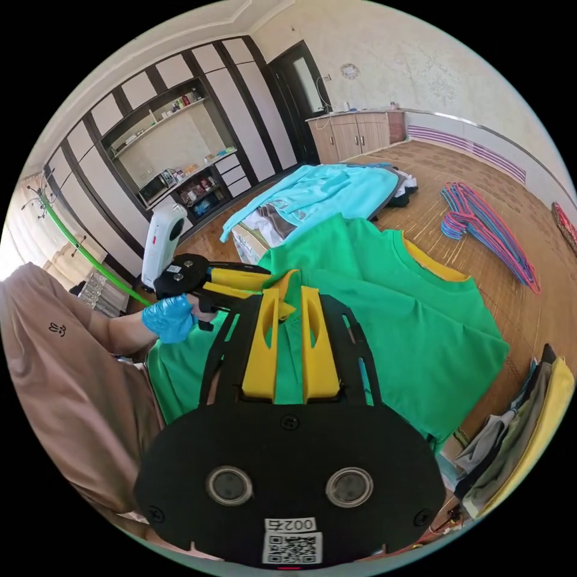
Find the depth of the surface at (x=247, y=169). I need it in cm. ~246.4 centimeters
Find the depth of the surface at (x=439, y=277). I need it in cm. ~29.6 centimeters
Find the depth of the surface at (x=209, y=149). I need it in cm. ~222.2 centimeters
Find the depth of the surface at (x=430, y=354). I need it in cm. ~22.3 centimeters
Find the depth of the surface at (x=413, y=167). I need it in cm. ~68.2 centimeters
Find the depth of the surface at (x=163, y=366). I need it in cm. ~28.9 centimeters
